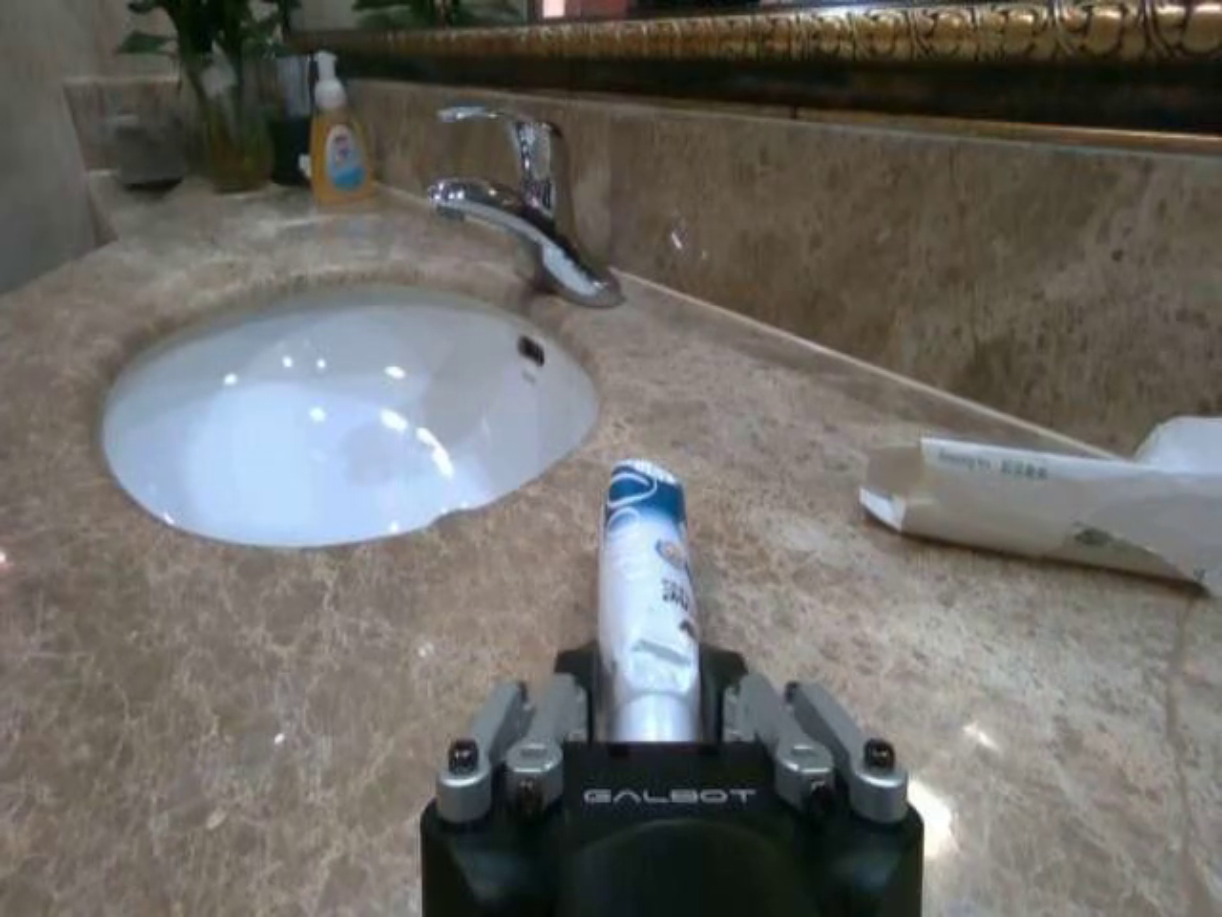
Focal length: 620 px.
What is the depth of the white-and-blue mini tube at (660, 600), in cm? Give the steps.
True size ≈ 3.5 cm
Edges: (598, 600), (695, 600)
Size in the image = 695 − 598 = 97 px
Depth = focal length × true size / size in the image = 620 × 3.5 / 97 = 22.4 cm
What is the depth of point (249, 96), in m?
1.03
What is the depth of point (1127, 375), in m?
0.32
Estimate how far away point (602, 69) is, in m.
0.59
